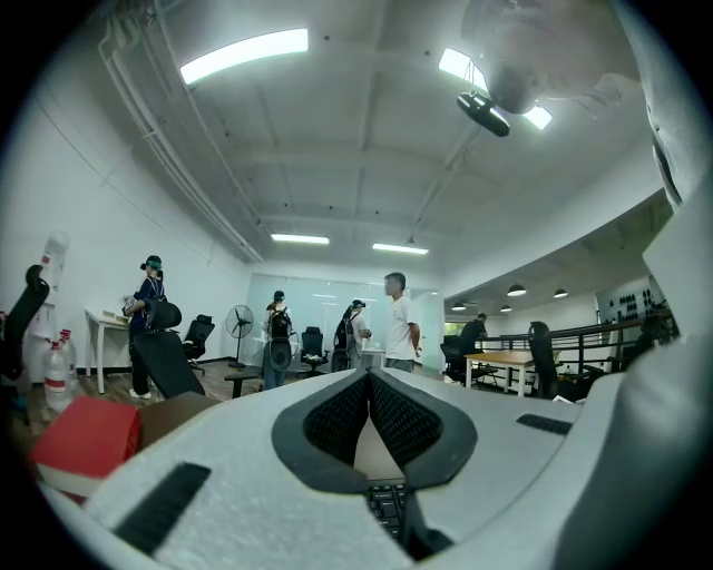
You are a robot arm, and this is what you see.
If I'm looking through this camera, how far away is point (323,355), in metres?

3.700 m.

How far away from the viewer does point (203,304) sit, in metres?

2.693 m.

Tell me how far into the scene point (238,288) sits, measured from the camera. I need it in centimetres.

391.3 cm.

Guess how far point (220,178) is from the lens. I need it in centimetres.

243.4 cm.

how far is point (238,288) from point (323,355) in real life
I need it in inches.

111.7 in.

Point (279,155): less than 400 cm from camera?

Yes.

